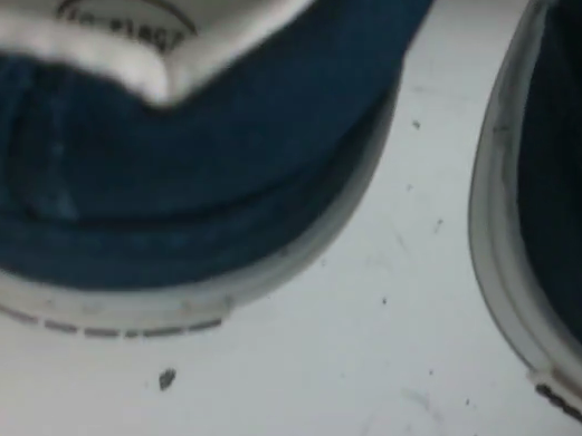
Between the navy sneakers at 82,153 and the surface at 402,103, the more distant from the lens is the surface at 402,103.
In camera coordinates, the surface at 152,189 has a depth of 0.081 m.
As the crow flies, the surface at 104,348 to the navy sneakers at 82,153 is 0.155 m.
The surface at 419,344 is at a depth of 0.232 m.
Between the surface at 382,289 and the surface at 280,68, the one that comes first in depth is the surface at 280,68.
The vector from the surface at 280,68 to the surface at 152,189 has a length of 0.014 m.
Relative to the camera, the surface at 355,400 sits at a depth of 0.228 m.
